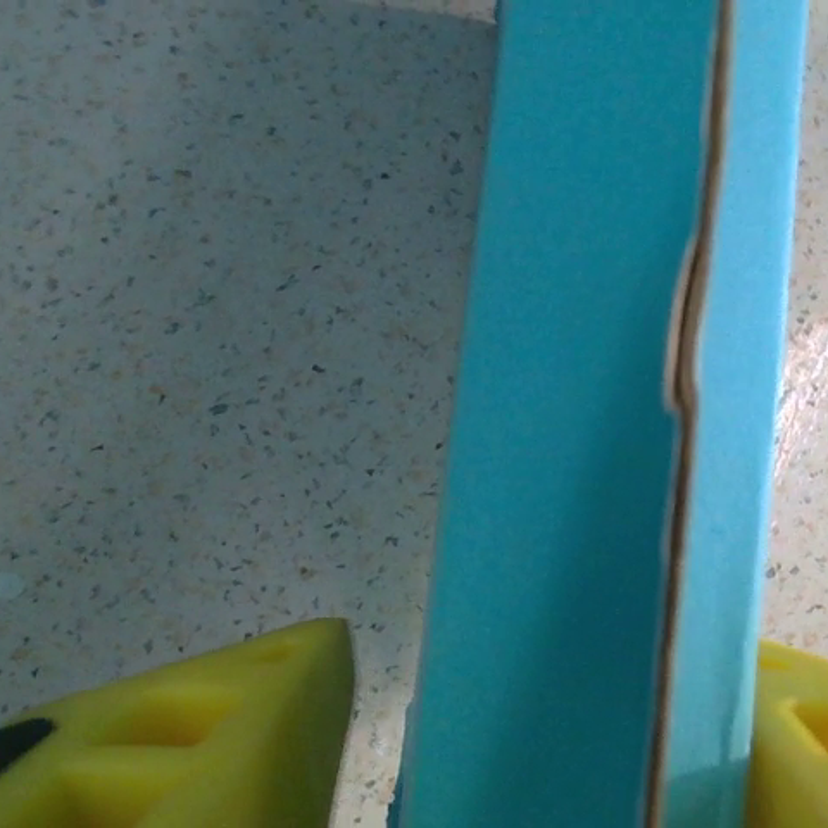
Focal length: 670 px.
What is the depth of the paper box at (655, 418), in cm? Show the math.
Real size ≈ 3.2 cm
Endpoints: (455, 402), (772, 428)
Apparent size = √((772 - 455)² + (428 - 402)²) = 318 px
Distance from the camera = focal length × real size / apparent size = 670 × 3.2 / 318 = 6.7 cm
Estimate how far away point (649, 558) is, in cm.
6.4
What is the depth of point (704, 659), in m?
0.064
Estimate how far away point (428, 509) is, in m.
0.190
